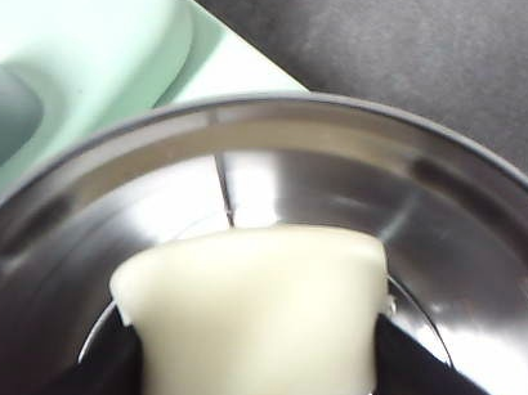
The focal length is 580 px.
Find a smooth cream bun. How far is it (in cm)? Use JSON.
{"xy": [255, 319], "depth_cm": 10.1}
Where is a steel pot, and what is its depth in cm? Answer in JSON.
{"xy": [505, 274], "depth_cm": 12.4}
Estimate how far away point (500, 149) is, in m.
0.256
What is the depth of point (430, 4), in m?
0.263
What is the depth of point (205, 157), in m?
0.124
